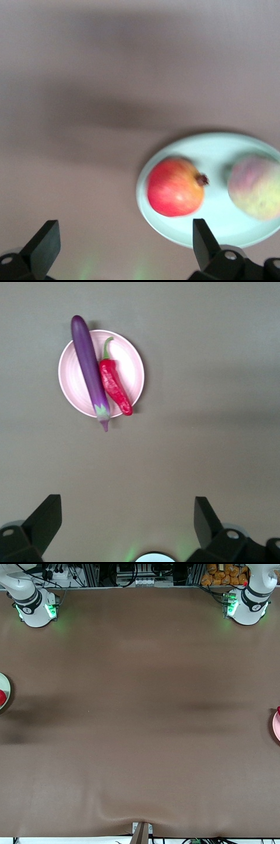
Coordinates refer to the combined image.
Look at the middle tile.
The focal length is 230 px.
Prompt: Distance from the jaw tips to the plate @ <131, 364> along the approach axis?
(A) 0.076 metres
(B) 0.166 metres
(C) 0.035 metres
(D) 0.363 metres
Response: (D) 0.363 metres

